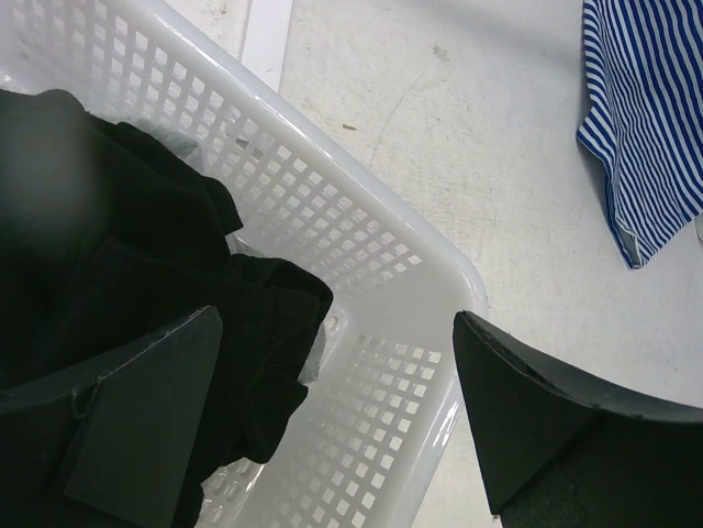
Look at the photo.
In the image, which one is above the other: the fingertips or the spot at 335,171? the spot at 335,171
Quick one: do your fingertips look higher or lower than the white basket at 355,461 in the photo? higher
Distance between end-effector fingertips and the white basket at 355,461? 0.13 m
